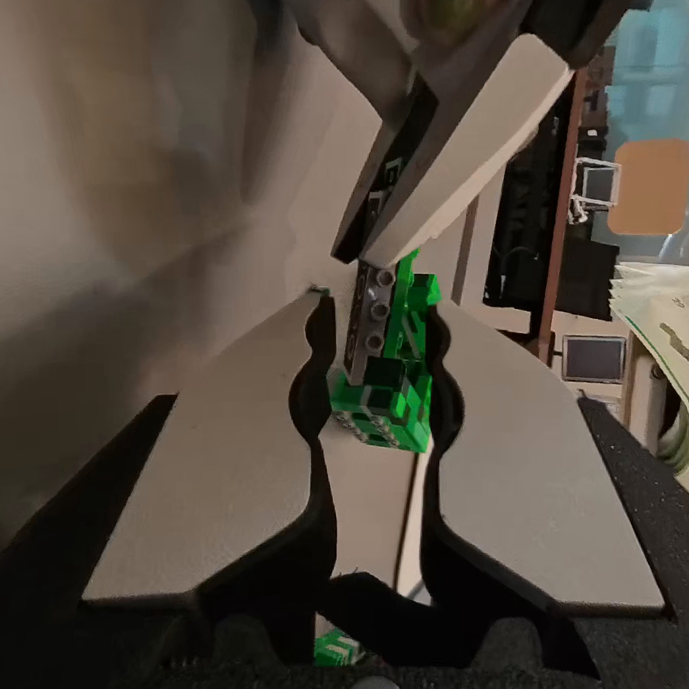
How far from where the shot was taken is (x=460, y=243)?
44.6 centimetres

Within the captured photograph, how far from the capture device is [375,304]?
128 mm

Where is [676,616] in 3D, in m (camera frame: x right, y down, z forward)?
(0.039, 0.031, 0.059)

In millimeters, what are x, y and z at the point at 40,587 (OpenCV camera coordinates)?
(-36, 29, 66)

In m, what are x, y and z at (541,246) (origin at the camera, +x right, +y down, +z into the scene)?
(0.669, -0.330, 1.741)

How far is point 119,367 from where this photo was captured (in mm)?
117

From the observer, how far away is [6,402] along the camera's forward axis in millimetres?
95

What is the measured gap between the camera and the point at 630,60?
4136 mm

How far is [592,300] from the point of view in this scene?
2530 millimetres

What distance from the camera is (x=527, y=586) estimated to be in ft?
0.205

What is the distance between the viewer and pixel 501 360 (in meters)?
0.101

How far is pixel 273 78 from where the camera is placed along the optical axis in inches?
6.08
